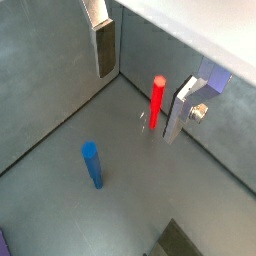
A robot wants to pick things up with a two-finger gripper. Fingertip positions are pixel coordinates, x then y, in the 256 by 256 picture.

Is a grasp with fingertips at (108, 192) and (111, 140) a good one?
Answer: No

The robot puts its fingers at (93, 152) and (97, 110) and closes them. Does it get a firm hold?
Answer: No

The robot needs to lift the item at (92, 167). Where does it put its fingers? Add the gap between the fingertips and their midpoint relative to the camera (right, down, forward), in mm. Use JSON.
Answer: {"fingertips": [[79, 169], [105, 156]], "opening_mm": 43, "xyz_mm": [-50, 40, 246]}

